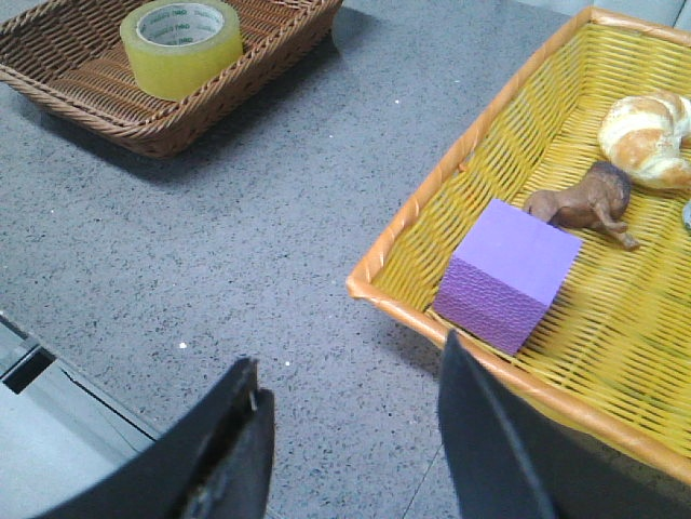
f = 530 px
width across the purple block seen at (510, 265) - 5.9 centimeters.
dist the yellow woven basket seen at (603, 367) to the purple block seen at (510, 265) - 9.8 centimeters.
